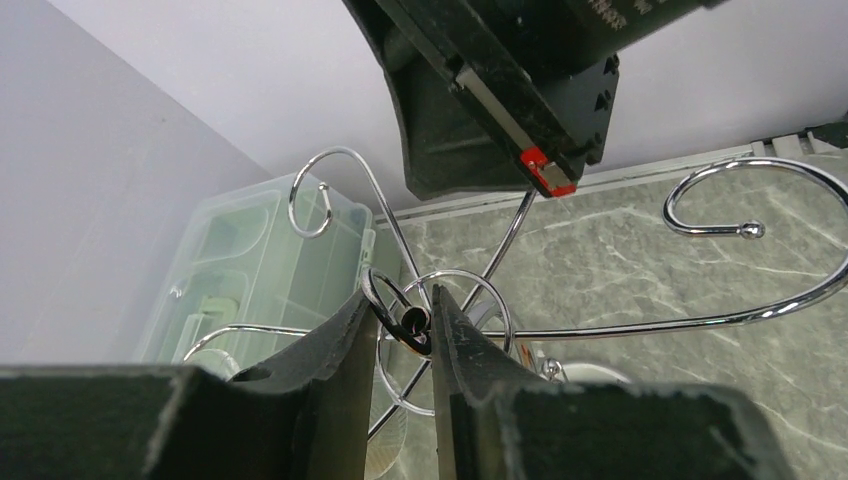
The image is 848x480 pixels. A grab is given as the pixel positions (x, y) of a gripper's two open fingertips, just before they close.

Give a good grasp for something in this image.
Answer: [[644, 232], [714, 216]]

